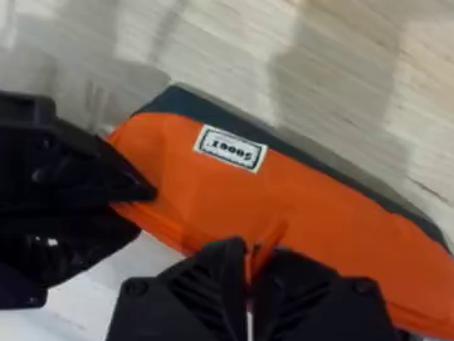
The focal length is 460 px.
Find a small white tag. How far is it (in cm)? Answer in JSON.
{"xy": [223, 145], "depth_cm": 24.9}
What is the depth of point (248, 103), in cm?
28.5
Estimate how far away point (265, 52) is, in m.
0.272
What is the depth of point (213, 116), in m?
0.273
